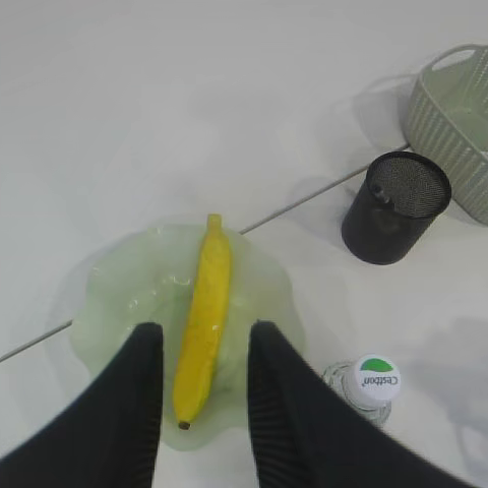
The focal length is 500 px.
Prompt: Tell me the gap between the fingertips and the yellow banana @ <205, 306>. (Unit: m) Answer in JSON.
Response: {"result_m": 0.384}

